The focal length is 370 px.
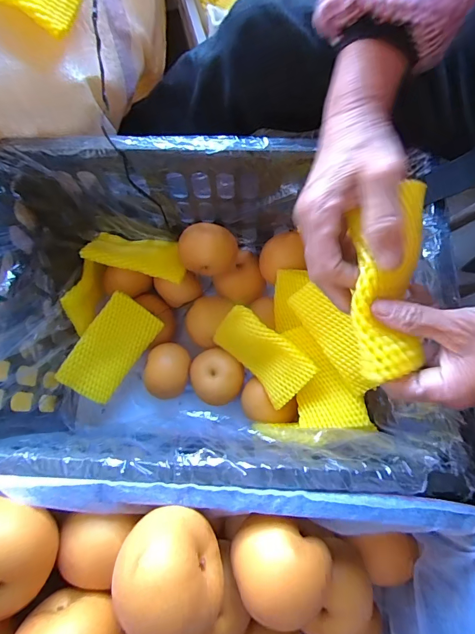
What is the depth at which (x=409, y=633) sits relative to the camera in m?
0.397

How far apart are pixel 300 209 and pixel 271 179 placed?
0.656 feet

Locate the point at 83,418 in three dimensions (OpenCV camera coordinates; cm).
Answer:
(-23.0, 15.2, 55.6)

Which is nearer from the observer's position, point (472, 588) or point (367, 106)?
point (367, 106)

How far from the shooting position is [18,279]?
0.422 metres

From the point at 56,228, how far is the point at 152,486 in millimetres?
371

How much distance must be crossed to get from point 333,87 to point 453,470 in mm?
318

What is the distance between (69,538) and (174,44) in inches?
39.35

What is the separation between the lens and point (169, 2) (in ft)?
2.601

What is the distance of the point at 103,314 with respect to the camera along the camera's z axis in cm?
51.9

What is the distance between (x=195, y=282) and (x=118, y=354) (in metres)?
0.159

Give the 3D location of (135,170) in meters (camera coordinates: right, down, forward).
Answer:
(-0.119, -0.171, 0.433)

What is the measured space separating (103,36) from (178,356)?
40.3cm

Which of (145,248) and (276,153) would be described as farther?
(145,248)

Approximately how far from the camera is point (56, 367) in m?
0.515

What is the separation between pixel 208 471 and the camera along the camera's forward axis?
31.7cm

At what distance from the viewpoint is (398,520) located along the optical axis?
0.997 ft

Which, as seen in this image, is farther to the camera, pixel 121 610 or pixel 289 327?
pixel 289 327

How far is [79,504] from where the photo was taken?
1.029 ft

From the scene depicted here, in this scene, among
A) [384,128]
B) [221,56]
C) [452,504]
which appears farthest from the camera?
[221,56]

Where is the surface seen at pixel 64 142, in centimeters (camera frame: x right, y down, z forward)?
(-18.8, -19.0, 40.5)

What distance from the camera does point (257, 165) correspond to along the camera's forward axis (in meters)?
0.423

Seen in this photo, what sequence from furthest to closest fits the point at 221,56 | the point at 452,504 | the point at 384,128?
the point at 221,56 > the point at 452,504 > the point at 384,128
